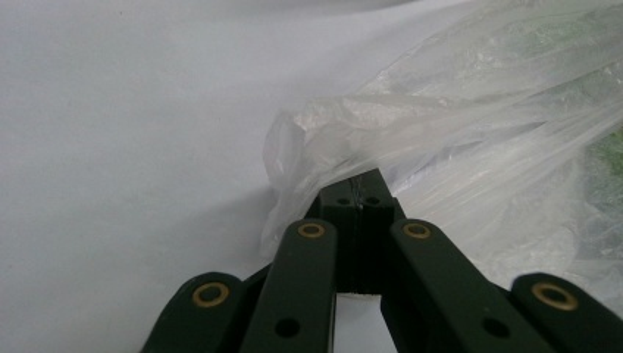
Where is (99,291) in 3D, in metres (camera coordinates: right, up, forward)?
(-0.056, -0.030, 0.083)

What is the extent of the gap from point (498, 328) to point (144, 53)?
0.381 ft

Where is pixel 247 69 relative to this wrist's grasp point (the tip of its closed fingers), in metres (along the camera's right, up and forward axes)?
(-0.033, 0.040, 0.002)

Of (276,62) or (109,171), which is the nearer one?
(109,171)

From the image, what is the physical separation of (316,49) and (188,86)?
0.171 ft

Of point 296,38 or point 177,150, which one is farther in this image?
point 296,38

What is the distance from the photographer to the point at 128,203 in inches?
3.55

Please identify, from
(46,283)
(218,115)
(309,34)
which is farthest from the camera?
(309,34)

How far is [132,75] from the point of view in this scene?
99 millimetres

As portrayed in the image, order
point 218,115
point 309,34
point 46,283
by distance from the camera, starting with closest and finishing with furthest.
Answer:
point 46,283
point 218,115
point 309,34

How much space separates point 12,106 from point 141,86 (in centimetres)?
3.2

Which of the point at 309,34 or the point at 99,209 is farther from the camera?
the point at 309,34

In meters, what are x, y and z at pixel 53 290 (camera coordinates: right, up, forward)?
(-0.065, -0.029, 0.080)

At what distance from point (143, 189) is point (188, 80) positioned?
0.038 meters

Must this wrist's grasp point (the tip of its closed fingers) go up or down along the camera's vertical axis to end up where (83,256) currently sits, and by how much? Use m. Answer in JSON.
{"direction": "down", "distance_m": 0.019}

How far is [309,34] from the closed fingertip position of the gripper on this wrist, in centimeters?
6.1

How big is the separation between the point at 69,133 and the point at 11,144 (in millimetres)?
13

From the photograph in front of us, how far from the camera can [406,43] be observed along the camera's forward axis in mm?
139

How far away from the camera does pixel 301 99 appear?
0.367 feet

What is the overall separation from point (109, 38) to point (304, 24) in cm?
6.9

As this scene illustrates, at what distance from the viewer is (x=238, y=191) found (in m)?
0.102

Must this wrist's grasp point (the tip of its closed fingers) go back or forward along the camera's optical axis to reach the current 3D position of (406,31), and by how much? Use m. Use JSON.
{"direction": "forward", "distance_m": 0.031}

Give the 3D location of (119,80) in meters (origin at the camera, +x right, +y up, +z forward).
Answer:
(-0.059, 0.030, 0.097)

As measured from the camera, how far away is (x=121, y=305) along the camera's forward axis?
8.4 cm

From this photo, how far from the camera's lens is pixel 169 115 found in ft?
0.328

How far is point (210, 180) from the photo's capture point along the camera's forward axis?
0.100 m

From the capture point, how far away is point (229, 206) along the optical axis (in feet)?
0.329
